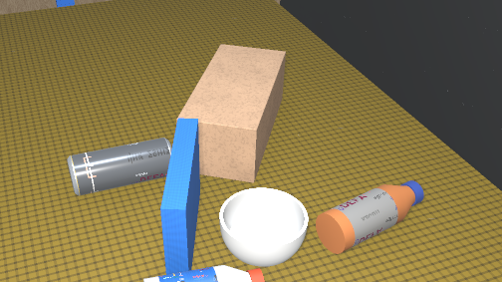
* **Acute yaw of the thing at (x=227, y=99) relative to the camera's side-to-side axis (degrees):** 78
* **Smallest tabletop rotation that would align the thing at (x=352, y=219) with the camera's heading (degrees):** 53
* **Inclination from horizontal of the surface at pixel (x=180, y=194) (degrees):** 0
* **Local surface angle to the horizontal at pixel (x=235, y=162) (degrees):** 90
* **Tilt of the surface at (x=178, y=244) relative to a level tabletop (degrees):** 90
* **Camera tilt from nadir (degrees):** 56
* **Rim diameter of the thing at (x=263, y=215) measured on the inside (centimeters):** 9
